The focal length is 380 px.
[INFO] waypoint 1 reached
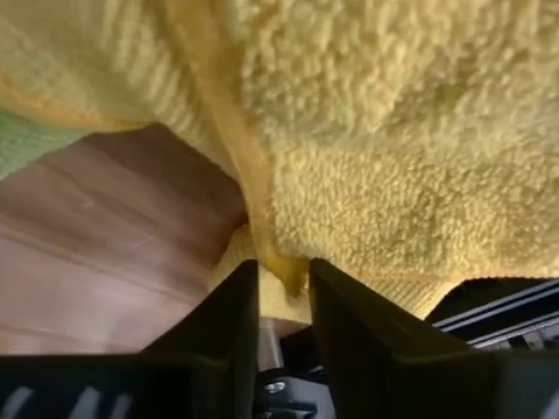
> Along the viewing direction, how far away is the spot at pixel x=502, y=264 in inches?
4.2 inches
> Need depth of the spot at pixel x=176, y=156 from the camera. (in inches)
3.6 inches
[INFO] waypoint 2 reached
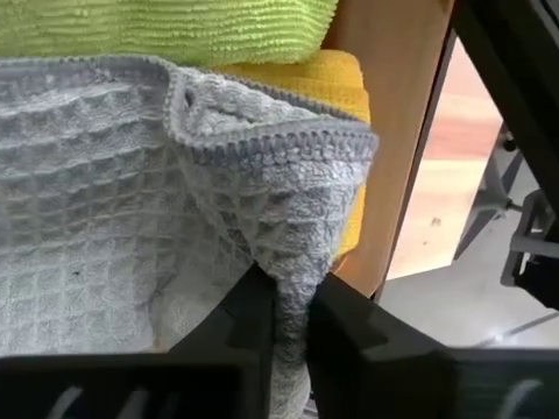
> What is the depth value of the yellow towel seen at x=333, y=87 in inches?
5.4 inches
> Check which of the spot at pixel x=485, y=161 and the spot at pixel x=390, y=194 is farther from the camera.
the spot at pixel x=485, y=161
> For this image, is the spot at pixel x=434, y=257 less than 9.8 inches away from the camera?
no
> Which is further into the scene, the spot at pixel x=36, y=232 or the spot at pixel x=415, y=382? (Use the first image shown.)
the spot at pixel x=36, y=232
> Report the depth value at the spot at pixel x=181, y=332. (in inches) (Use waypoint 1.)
2.5 inches
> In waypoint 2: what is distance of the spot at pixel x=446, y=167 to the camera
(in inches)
11.2 inches
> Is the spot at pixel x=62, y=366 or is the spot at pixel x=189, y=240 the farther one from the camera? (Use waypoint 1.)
the spot at pixel x=189, y=240
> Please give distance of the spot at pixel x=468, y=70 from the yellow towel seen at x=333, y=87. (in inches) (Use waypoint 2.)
6.4 inches
